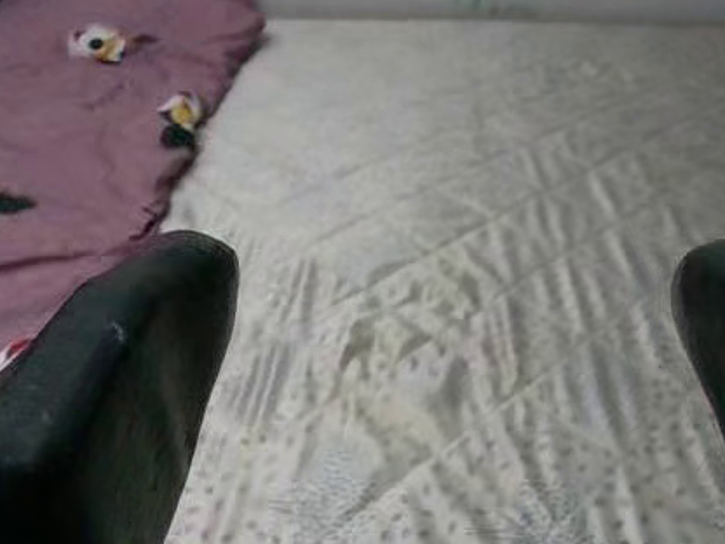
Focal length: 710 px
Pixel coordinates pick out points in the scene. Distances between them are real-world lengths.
**Question:** how far is it the spot at pixel (2, 60) to the spot at pixel (372, 135)
**Answer:** approximately 58.1 cm

**Question:** What's the z-distance of the spot at pixel (422, 103) from the camera?
**Answer:** approximately 101.9 cm

**Question:** Does the spot at pixel (173, 75) sit beyond the 50 cm mark from the camera? Return a boolean.
**Answer:** true

**Question:** How far apart, point to point, are the spot at pixel (39, 89) and the spot at pixel (173, 75)?
**Answer:** approximately 18.3 cm

**Question:** distance from camera to the spot at pixel (2, 60)?
**Answer:** approximately 107.6 cm

**Question:** At what distance from the camera does the spot at pixel (521, 32) appear?
**Answer:** approximately 126.1 cm

**Question:** Identify the one closer to the camera: the spot at pixel (427, 288) or the spot at pixel (372, 135).
**Answer:** the spot at pixel (427, 288)

**Question:** what depth is the spot at pixel (39, 89) at
**Answer:** approximately 101.4 cm

